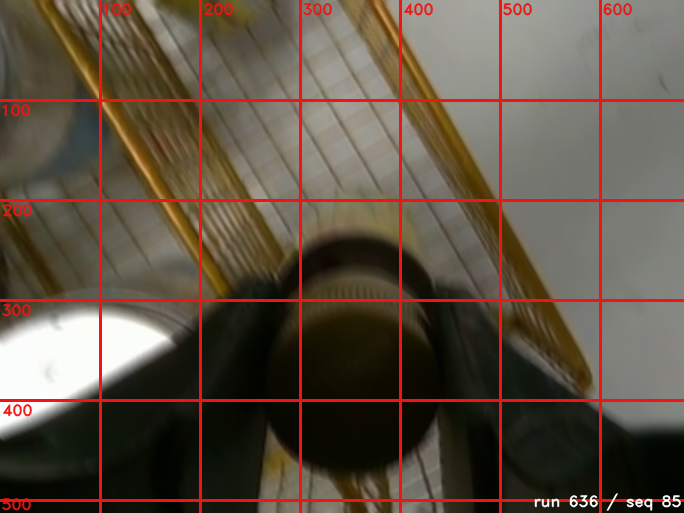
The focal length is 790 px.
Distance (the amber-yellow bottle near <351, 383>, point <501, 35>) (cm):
25
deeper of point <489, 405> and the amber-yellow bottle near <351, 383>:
amber-yellow bottle near <351, 383>
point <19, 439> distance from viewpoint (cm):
8
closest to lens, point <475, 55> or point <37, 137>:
point <37, 137>
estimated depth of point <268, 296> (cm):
14
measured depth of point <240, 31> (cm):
32
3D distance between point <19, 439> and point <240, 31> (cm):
27
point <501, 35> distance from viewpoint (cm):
33
